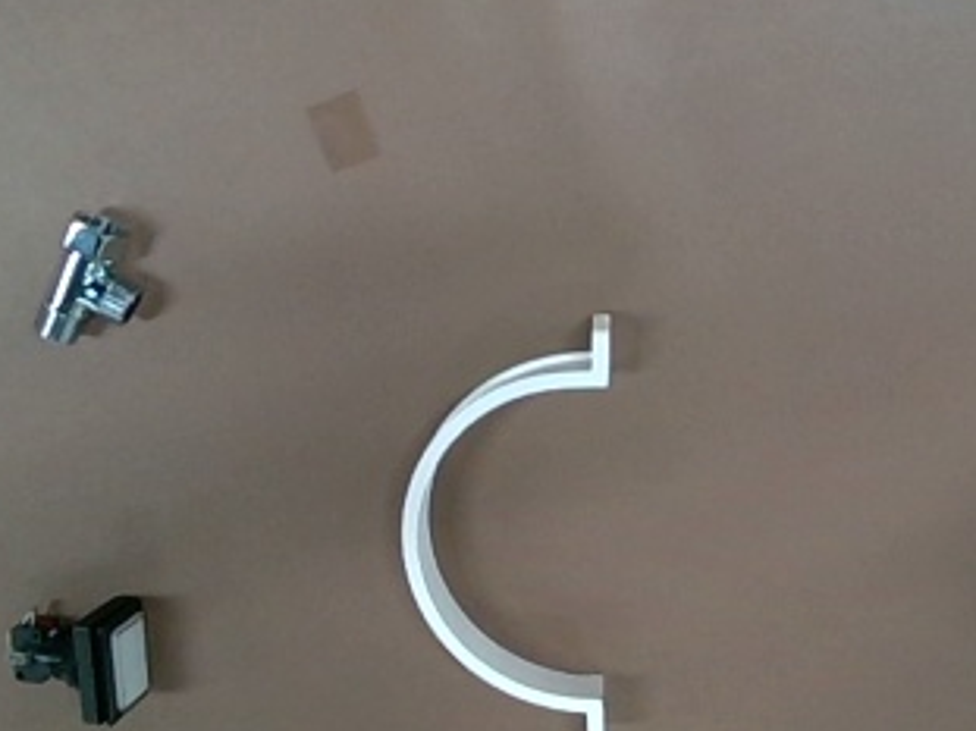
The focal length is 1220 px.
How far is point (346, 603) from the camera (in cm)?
56.6
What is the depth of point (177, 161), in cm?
52.7
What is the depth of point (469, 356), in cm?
53.8
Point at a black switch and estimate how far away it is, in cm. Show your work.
Position in the image: (95, 657)
Edge pixels: (12, 677), (149, 654)
Size in the image = sqrt((149 - 12)^2 + (677 - 654)^2) = 139 px
Actual size: about 6.8 cm
Depth = focal length * actual size / size in the image = 1220 * 6.8 / 139 = 59.7 cm
